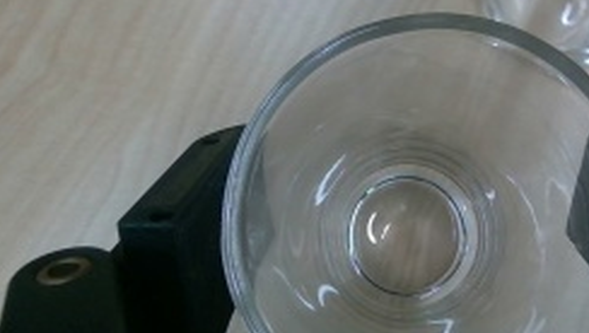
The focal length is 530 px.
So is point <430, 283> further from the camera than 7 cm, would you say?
yes
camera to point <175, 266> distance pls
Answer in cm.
7.4
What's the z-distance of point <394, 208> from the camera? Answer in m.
0.174
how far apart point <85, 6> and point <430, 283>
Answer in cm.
18.0
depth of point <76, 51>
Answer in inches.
9.0
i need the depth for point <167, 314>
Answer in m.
0.077
